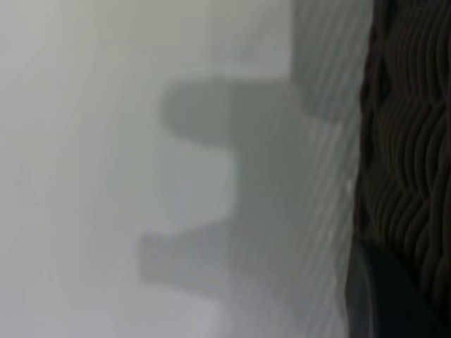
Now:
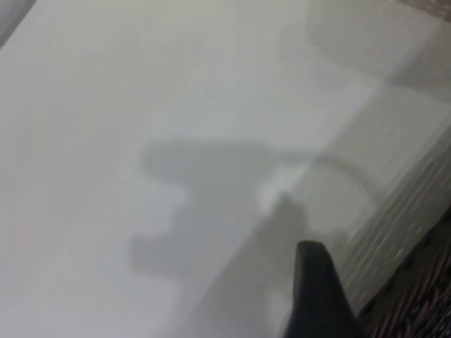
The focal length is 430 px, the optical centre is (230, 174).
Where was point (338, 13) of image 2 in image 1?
out of view
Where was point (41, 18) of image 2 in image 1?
out of view
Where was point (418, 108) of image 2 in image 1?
out of view
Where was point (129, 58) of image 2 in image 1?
out of view
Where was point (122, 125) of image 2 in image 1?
out of view
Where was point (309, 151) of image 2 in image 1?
out of view
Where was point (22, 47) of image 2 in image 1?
out of view
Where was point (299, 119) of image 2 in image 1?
out of view
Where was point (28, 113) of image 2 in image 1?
out of view
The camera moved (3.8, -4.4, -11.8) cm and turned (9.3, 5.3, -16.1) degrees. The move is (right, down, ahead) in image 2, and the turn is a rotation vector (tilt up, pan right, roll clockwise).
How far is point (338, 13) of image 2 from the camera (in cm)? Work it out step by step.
Match in image 1: out of view, so can't triangulate
Depth ~ 32.8 cm
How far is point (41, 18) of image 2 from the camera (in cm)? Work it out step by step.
Match in image 1: out of view, so can't triangulate
Depth ~ 33.1 cm
